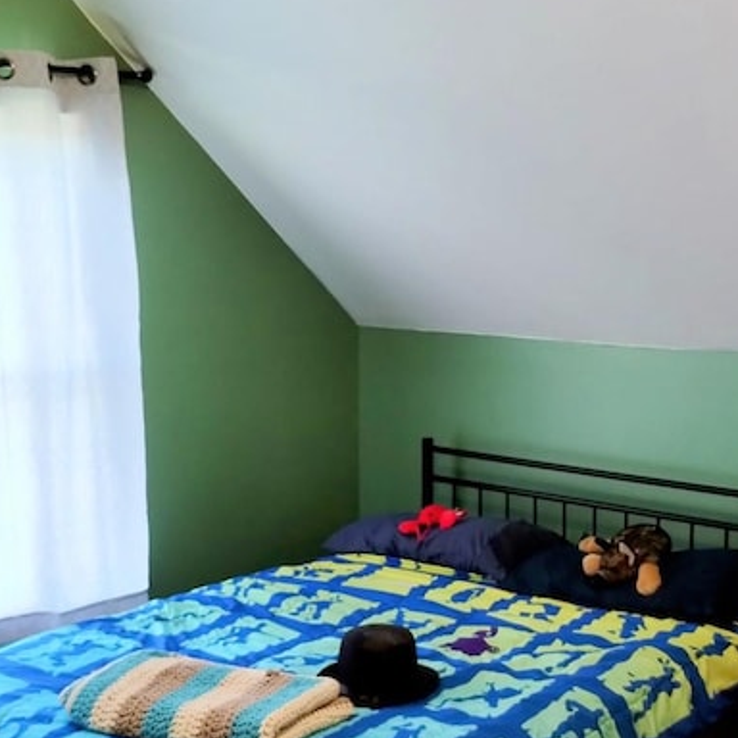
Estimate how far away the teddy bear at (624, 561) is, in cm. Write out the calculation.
Opposite edges: (577, 547), (671, 547)
Actual size ≈ 29.1 cm
Size in pixels = 671 − 577 = 94 px
Focal length ≈ 1300 px
Distance = focal length × actual size / size in pixels = 1300 × 29.1 / 94 = 402.4 cm
